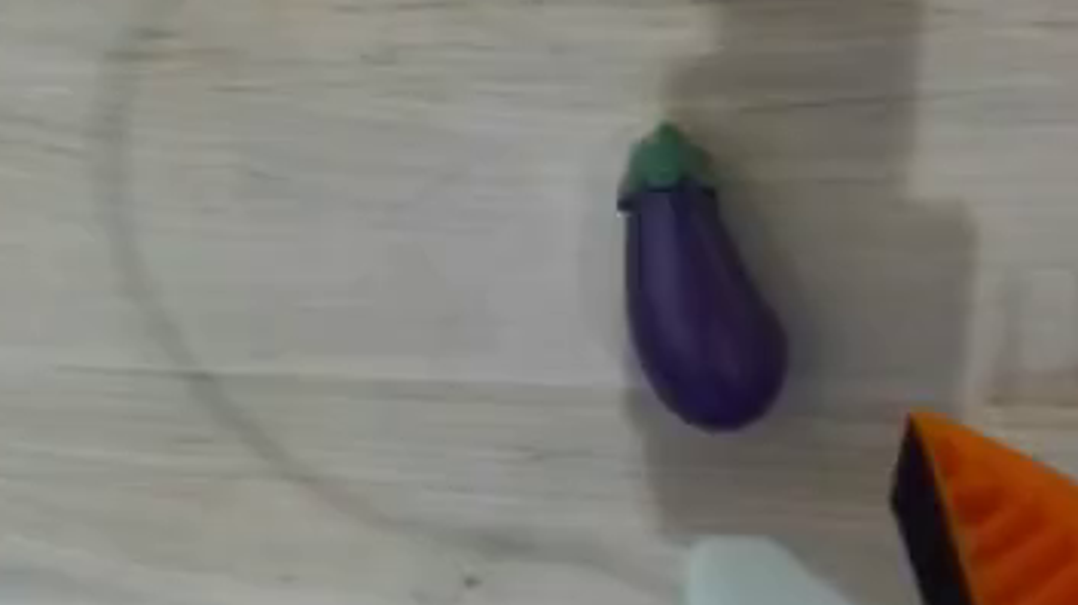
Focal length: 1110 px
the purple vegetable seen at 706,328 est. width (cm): 3.8
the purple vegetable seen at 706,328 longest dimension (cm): 8.7
